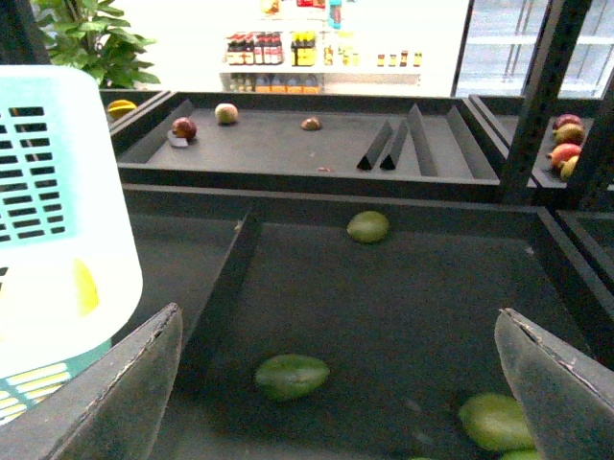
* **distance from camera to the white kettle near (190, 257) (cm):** Not in frame
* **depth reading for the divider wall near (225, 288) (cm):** 67.3
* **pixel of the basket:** (58, 220)
